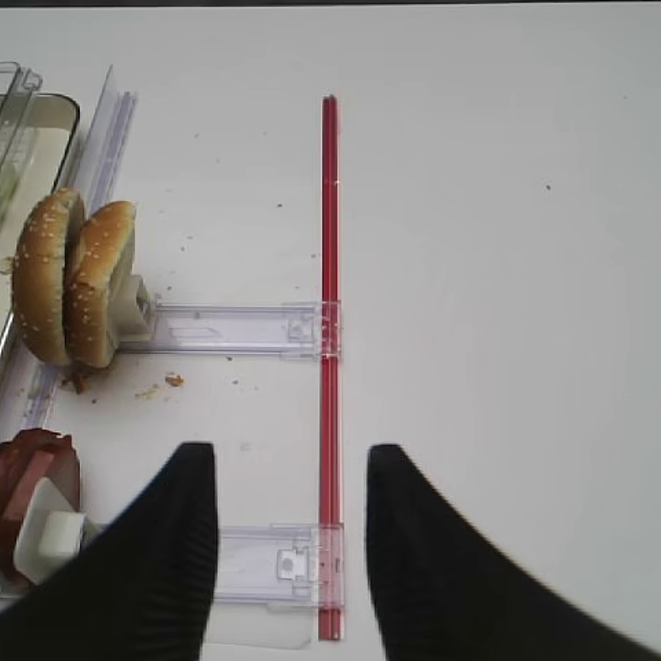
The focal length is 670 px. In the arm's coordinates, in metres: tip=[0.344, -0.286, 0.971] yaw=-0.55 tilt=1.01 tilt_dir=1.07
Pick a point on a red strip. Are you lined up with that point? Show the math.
Red strip: at (328, 276)
Where the gripper would land if it went straight down: (322, 657)
Error right in the picture ≈ 0.009 m
Error up in the picture ≈ 0.214 m
Picture right, in the arm's axes = (cos(yaw), sin(yaw)) = (cos(-0.55), sin(-0.55)) = (0.853, -0.523)
Picture up, in the arm's axes = (-sin(yaw), cos(yaw)) = (0.523, 0.853)
Move = error right × picture right + error up × picture up = 0.009 × (0.853, -0.523) + 0.214 × (0.523, 0.853) = (0.120, 0.178) m
Goal = tip + move = (0.344, -0.286) + (0.120, 0.178) = (0.464, -0.108) m
Distance to move = √(0.120² + 0.178²) = 0.215 m
Lined up (within 0.02 m)? 0.215 ≥ 0.02, so no
